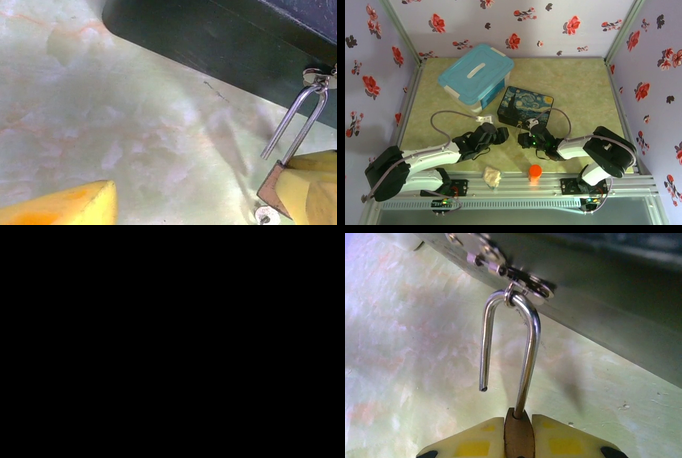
Relative to the camera, the padlock at (272, 187) sits at a depth of 0.182 m.
Relative to the camera, the tiny key at (266, 214) sits at a depth of 0.194 m.
The vertical component of the padlock at (272, 187)'s offset from the gripper axis, in the wrist image, is 0.071 m down.
The end effector points straight at the tiny key at (266, 214) after shifting 0.037 m right and 0.097 m down.
To line up with the padlock at (272, 187), the gripper must shift right.
